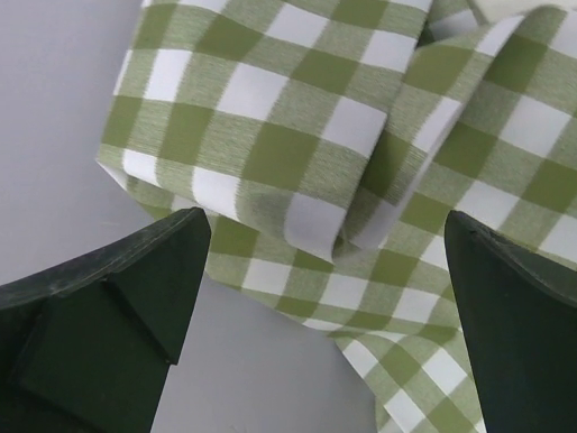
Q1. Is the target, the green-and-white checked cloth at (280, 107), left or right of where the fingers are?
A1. Left

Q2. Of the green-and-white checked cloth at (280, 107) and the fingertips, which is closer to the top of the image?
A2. The green-and-white checked cloth at (280, 107)

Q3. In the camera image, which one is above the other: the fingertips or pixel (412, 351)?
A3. The fingertips

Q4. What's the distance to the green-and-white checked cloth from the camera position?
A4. About 182 mm

